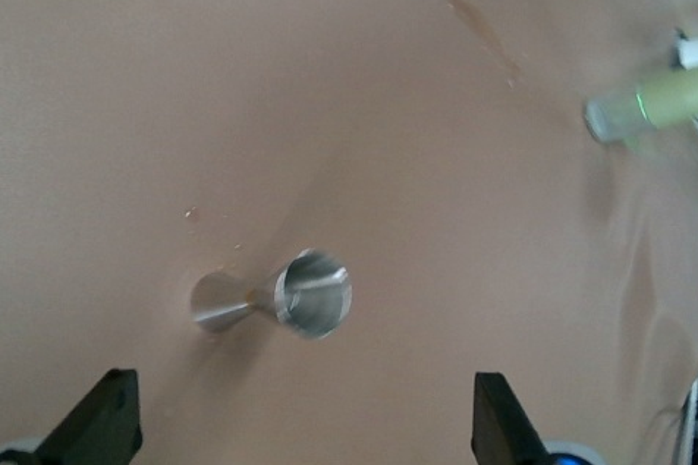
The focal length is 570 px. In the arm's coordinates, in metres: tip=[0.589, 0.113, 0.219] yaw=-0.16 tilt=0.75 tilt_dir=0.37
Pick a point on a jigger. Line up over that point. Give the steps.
Jigger: pixel (308, 292)
Where the gripper would land: (88, 353)
Error right in the image ≈ 0.091 m
Error up in the image ≈ 0.032 m
Image right, in the arm's axes = (cos(yaw), sin(yaw)) = (cos(-0.16), sin(-0.16)) = (0.987, -0.159)
Image up, in the arm's axes = (-sin(yaw), cos(yaw)) = (0.159, 0.987)
Move = error right × image right + error up × image up = 0.091 × (0.987, -0.159) + 0.032 × (0.159, 0.987) = (0.095, 0.017) m
Target = tip + move = (0.589, 0.113) + (0.095, 0.017) = (0.684, 0.130) m
Distance to move = √(0.095² + 0.017²) = 0.097 m
Lined up already (within 0.02 m)? 0.097 ≥ 0.02, so no
